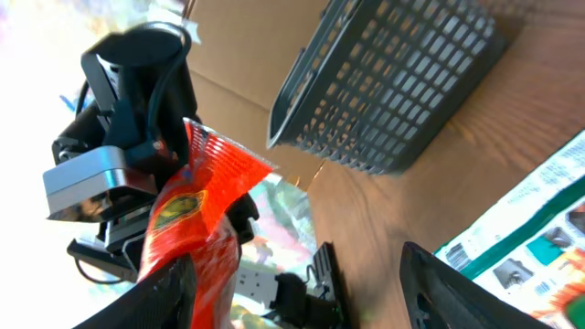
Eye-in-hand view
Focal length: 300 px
Of the spot at pixel (222,107) and the spot at pixel (214,151), the more remote from the camera is the spot at pixel (222,107).
Of the spot at pixel (411,296) and the spot at pixel (203,180), the more remote from the camera is the spot at pixel (203,180).
Of the spot at pixel (526,61) and the spot at pixel (88,169), the more remote from the camera is the spot at pixel (526,61).
Measured in 3D, the distance from the spot at pixel (203,180) to the spot at pixel (222,107) is 90 cm.
The photo places the spot at pixel (372,178) at a depth of 72 cm.
The 3D distance between the spot at pixel (214,151) and the spot at pixel (526,61) comes to 54 cm.
Measured in 3D, the distance from the spot at pixel (411,296) to the spot at pixel (88,169) is 15 cm.
